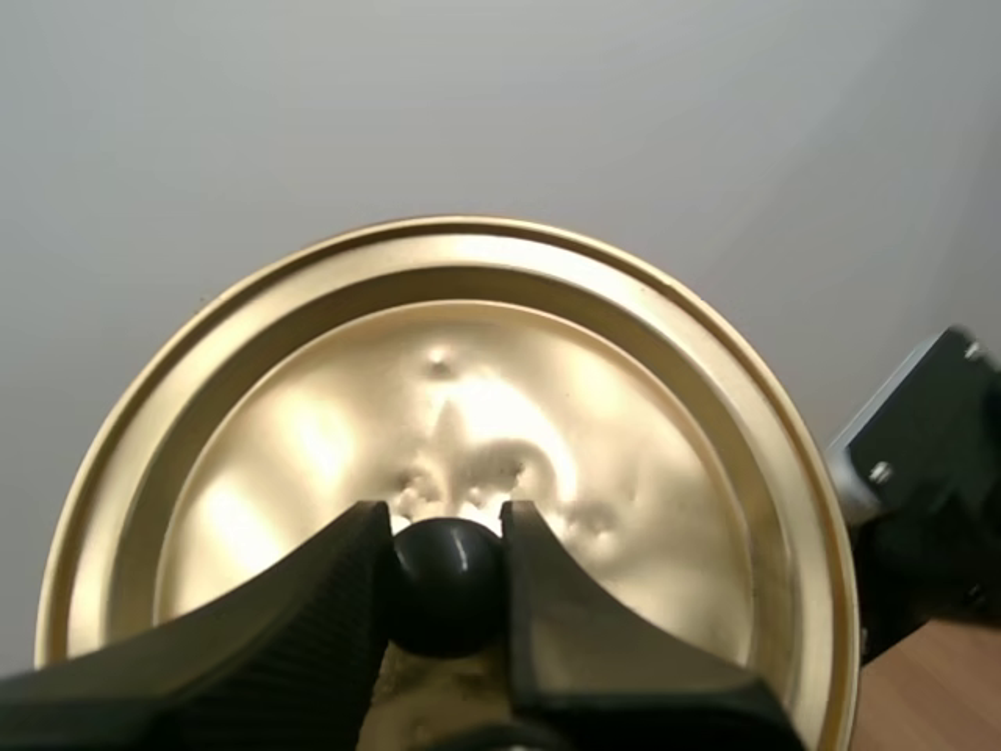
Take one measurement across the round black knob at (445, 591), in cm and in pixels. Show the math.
Actual span ≈ 2.5 cm
Endpoints: (445, 518), (445, 656)
Span in the image = 656 − 518 = 138 px
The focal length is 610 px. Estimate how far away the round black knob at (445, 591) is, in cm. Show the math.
Distance from the camera = focal length × actual span / span in the image = 610 × 2.5 / 138 = 11.1 cm
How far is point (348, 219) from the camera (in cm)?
39.2
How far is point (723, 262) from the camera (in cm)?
50.5
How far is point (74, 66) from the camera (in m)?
0.316
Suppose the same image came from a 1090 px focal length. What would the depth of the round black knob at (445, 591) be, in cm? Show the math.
Distance from the camera = focal length × actual span / span in the image = 1090 × 2.5 / 138 = 19.7 cm
